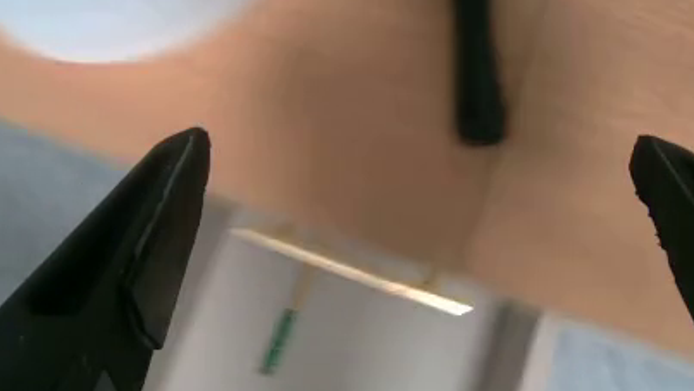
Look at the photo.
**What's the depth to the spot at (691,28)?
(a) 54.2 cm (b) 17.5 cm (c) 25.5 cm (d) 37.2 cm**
c

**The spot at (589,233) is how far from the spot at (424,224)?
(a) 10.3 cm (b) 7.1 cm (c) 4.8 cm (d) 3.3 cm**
b

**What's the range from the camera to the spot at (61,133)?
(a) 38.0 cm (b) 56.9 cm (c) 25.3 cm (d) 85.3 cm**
c

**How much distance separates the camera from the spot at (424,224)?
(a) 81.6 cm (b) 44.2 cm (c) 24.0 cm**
c

